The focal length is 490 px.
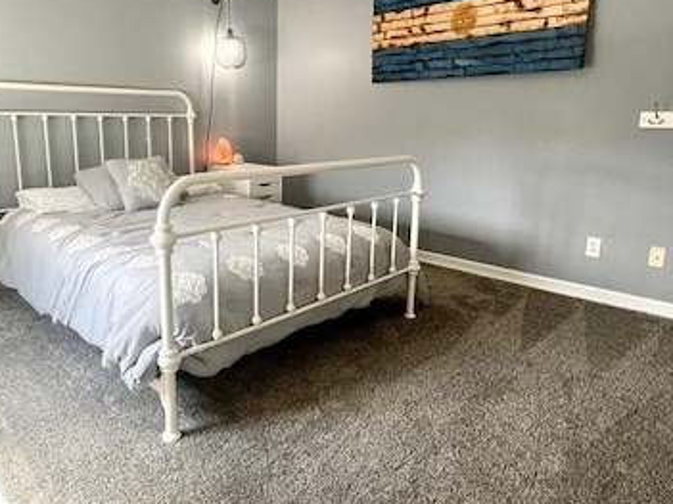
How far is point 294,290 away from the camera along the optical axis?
6.61 feet

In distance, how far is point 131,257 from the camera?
1.83m

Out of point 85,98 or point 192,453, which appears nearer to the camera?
point 192,453

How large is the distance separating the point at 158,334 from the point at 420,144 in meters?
2.50

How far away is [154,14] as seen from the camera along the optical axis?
322cm

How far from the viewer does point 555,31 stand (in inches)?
111

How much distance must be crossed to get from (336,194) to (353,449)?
109 inches

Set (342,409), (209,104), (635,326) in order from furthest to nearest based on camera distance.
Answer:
(209,104) > (635,326) > (342,409)

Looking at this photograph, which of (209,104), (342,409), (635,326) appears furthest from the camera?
(209,104)

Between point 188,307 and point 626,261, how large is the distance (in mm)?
2452

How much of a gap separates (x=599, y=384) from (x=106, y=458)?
188 cm

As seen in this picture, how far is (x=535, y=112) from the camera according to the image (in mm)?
3047

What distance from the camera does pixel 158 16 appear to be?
3.24m

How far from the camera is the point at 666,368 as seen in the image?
91.3 inches

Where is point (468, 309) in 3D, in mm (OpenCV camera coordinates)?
(702, 304, 2861)

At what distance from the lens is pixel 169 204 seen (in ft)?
4.60

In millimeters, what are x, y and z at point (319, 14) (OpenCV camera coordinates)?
(-157, -1921, 3855)

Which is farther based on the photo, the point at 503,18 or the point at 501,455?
the point at 503,18

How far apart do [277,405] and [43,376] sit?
3.20ft

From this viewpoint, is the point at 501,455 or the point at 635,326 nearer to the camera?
the point at 501,455

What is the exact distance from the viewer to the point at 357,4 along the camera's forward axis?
11.9 ft

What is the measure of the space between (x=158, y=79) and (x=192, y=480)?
2816mm

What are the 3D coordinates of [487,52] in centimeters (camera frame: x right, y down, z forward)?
(90, -123, 306)
